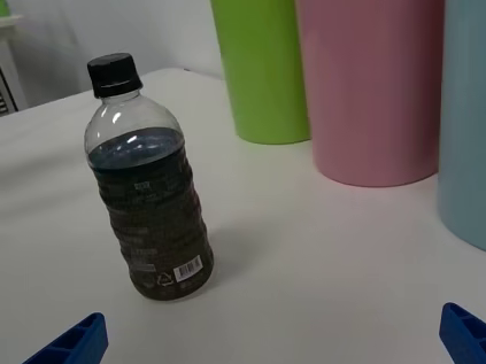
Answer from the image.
If one sentence says the bottle @ column 138, row 159 is not left of centre and another says the bottle @ column 138, row 159 is not right of centre, which sentence is wrong, the first or the second?
Answer:
The first
Relative to the pink bin @ column 372, row 36, is steering to the left a move toward or away from it?
Answer:
Away from
